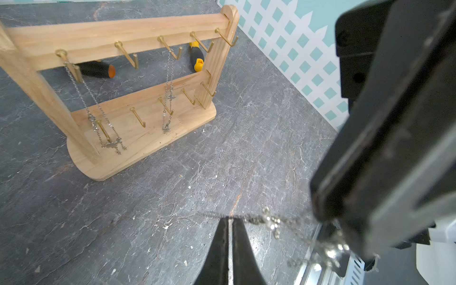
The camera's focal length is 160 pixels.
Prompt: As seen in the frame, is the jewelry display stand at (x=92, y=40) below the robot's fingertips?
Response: No.

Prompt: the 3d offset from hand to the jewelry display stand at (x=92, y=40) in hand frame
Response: 11.0 cm to the left, then 9.5 cm up, then 8.4 cm forward.

